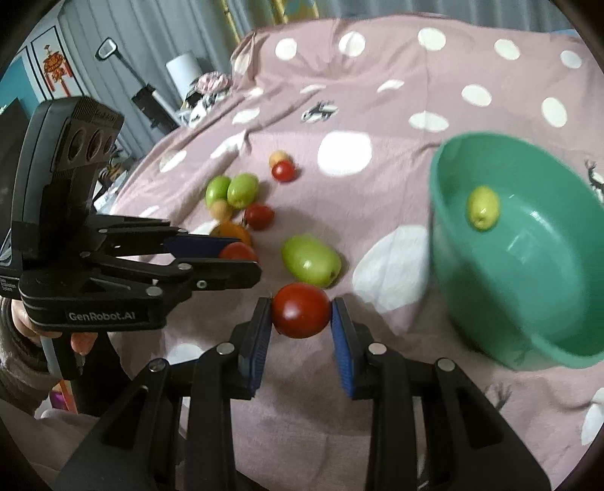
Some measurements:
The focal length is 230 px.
[request] how about the spot at pixel 169,270, is it farther than 20cm from the camera
Yes or no?
[reply] No.
[request] Looking at this photo, would you say the spot at pixel 440,332 is nearer to the camera than the spot at pixel 435,108? Yes or no?
[reply] Yes.
[request] Depth reading at the spot at pixel 382,158? (Unit: centimetres) Use a full sentence.
[reply] Along the camera's viewing axis, the spot at pixel 382,158 is 24.9cm out.
[request] Find the distance between the spot at pixel 276,169 and the spot at pixel 295,160. (Unit: centimetres) Use a full sentence.
[reply] The estimated distance from the spot at pixel 295,160 to the spot at pixel 276,169 is 4.2cm.
[request] Need depth of the spot at pixel 276,169 from the camera. (Unit: centimetres) Use a full sentence.
[reply] From the lens, the spot at pixel 276,169 is about 27.2cm away.
[request] Tell me the distance from the viewpoint to the spot at pixel 295,160. (Unit: centimetres) Use a full sentence.
[reply] The estimated depth of the spot at pixel 295,160 from the camera is 30.0cm.
